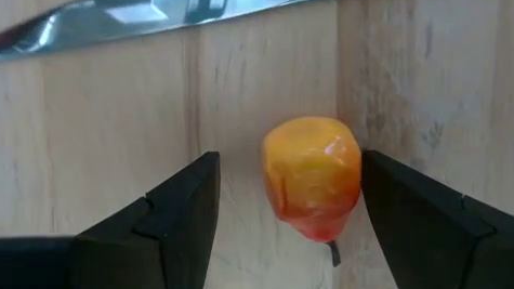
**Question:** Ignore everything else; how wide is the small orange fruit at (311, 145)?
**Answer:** 2.5 cm

